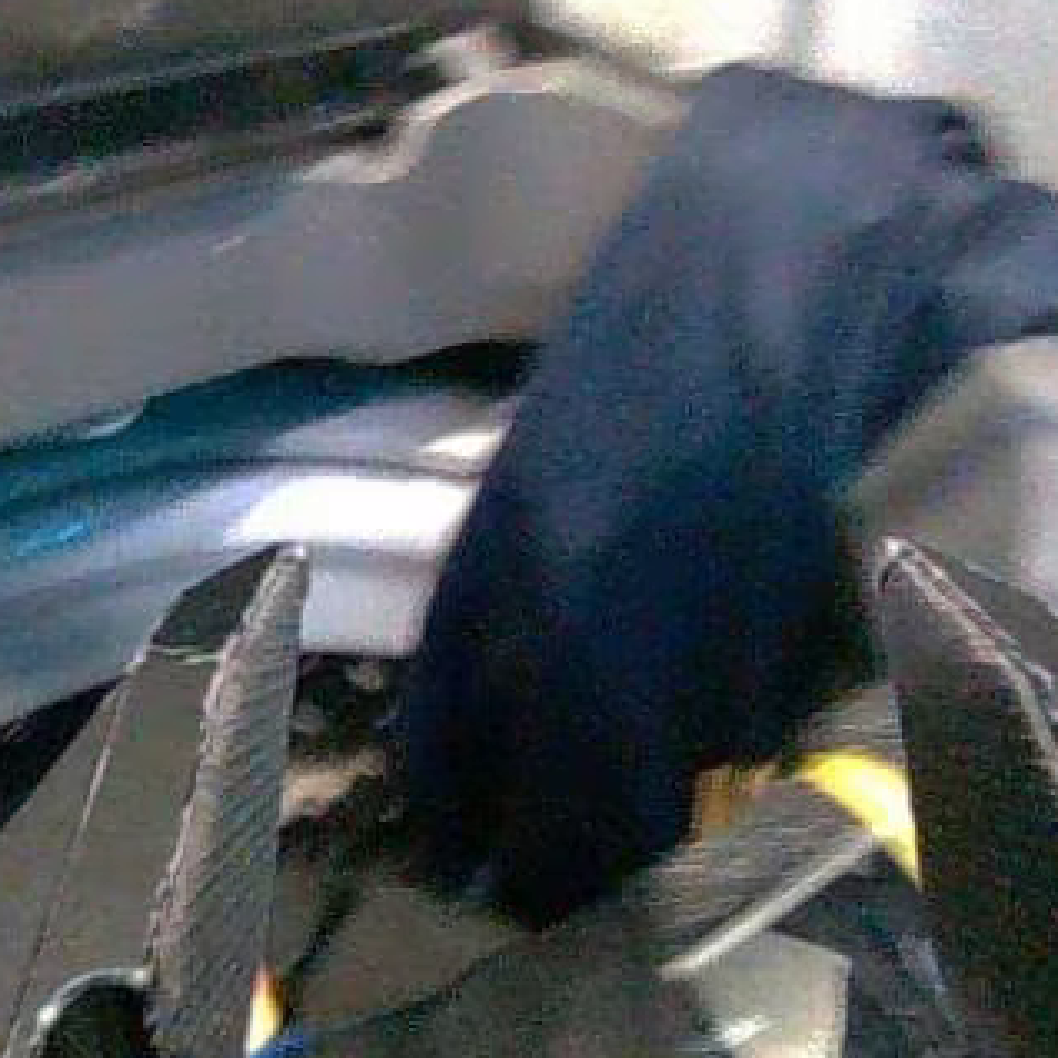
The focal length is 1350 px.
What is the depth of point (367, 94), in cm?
43.0
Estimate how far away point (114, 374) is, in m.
0.449
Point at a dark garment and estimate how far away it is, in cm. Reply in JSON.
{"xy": [820, 247], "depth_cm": 33.0}
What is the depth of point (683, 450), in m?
0.362
